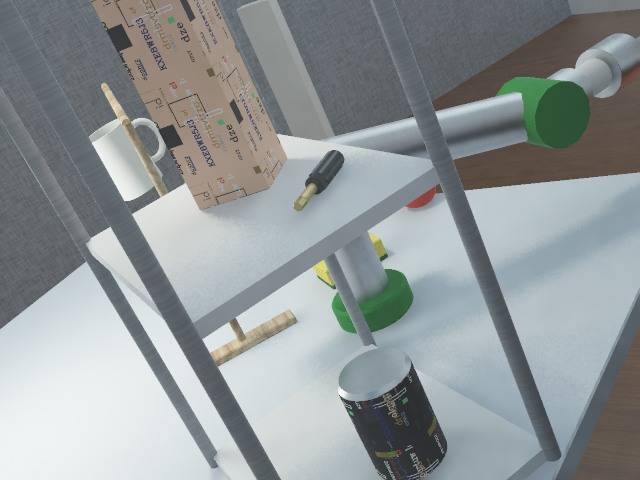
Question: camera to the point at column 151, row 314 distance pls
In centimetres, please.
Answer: 138.5

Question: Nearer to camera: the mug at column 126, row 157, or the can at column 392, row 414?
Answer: can

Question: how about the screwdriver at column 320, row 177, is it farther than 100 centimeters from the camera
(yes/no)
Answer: no

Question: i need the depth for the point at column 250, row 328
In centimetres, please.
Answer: 119.2

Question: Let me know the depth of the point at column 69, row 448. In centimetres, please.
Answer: 109.9

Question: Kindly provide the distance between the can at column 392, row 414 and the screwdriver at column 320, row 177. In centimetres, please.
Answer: 22.5

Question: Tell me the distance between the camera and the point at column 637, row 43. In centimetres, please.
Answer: 107.6

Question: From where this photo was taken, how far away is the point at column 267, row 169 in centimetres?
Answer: 73.1

